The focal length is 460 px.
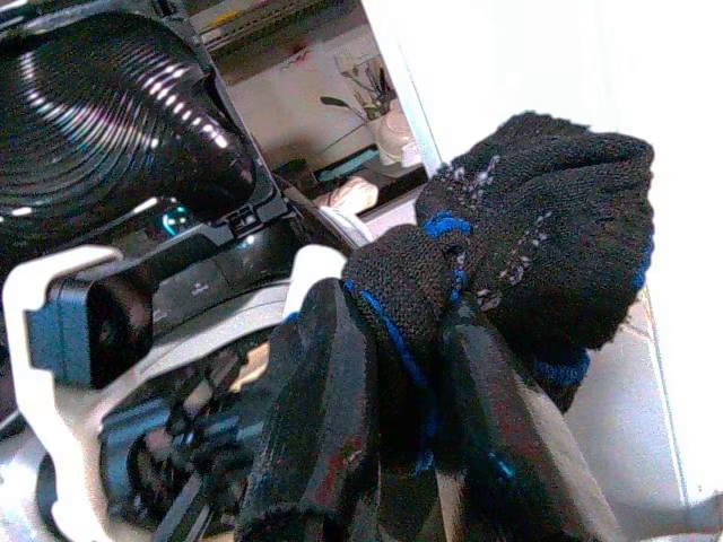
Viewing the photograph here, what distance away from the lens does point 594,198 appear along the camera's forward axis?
0.091 m

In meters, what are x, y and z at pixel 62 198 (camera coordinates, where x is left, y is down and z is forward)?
(0.392, -0.089, 0.596)

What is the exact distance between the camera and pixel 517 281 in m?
0.093

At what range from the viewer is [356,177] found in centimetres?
115.7

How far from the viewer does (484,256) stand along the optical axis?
0.094m

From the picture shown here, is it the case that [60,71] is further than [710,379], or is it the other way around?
[60,71]

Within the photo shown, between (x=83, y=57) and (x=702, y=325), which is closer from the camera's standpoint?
(x=702, y=325)

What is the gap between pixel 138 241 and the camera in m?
0.658

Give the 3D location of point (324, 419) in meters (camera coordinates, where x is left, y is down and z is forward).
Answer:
(0.005, 0.021, 0.061)

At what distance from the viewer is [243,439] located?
0.147 metres

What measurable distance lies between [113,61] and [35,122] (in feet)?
0.403

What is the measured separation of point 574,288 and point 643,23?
12.7 cm

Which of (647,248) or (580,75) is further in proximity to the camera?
(580,75)

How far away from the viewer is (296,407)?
0.211 ft

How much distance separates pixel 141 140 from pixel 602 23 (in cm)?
57.1

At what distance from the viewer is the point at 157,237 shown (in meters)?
0.662

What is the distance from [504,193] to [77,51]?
2.167 ft

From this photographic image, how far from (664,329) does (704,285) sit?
2.6 cm

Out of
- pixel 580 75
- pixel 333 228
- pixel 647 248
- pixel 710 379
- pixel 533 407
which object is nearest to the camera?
pixel 533 407

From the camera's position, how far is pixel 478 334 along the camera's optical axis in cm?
7.3

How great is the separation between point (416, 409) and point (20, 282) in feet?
0.432

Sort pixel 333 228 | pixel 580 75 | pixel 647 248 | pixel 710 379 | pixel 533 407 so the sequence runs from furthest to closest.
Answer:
pixel 333 228, pixel 710 379, pixel 580 75, pixel 647 248, pixel 533 407

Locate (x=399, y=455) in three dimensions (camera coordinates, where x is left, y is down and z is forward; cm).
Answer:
(-0.7, 3.4, 8.2)
